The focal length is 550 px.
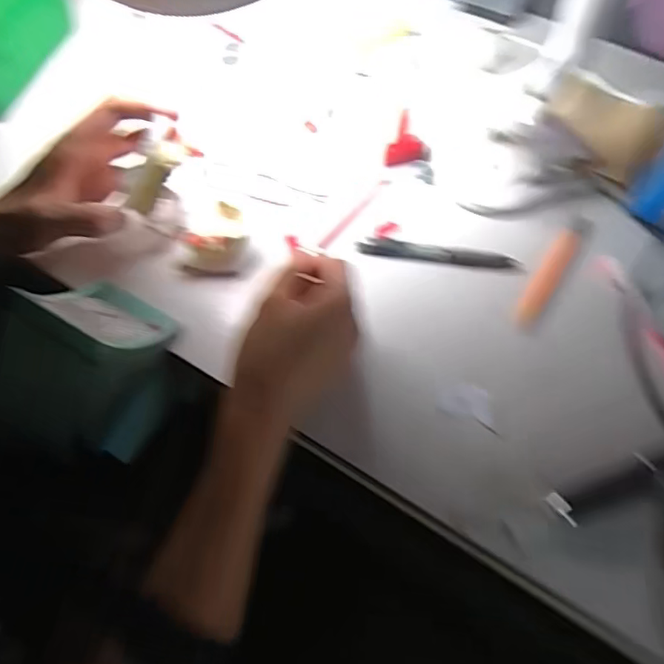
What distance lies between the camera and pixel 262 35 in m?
0.564

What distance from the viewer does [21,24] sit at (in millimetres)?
500

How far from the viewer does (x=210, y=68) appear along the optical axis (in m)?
0.569

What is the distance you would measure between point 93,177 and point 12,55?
179 millimetres

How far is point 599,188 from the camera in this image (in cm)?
48.9

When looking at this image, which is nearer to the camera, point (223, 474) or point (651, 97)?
point (223, 474)

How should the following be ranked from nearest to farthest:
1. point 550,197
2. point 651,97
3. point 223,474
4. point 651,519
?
point 223,474
point 651,519
point 550,197
point 651,97

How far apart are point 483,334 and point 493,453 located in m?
0.105

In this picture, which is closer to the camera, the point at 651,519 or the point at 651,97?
the point at 651,519

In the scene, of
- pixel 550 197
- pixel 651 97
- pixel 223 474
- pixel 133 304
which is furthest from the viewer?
pixel 651 97

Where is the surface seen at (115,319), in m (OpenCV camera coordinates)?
(-0.154, -0.009, 0.393)

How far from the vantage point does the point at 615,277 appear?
445 millimetres

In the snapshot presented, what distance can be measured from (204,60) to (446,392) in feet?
1.383

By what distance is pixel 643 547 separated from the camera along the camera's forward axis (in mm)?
348

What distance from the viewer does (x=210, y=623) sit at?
0.284m

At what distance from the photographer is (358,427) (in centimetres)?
39.2

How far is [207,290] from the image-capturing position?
0.436 meters

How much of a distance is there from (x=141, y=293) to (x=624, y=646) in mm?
408

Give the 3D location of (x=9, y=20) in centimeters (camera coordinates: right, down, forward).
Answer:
(-28.6, -27.6, 48.9)

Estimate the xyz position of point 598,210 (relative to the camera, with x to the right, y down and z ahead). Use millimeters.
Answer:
(233, -107, 483)

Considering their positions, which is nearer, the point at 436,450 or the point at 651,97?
the point at 436,450

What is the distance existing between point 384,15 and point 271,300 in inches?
16.69

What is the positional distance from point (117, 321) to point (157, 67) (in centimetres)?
34.0
